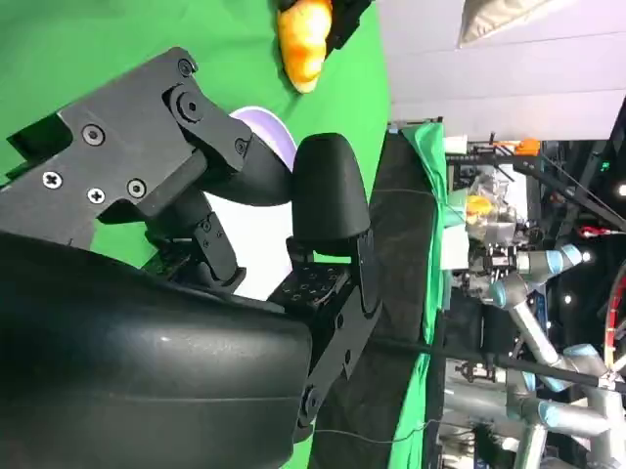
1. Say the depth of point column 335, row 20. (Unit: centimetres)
42.6cm
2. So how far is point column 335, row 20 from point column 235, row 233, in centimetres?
26.7cm
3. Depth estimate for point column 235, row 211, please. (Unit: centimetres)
36.5cm
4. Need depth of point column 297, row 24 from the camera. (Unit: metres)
0.403m
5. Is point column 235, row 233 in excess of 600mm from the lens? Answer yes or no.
no
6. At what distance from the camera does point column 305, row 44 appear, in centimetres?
41.2cm
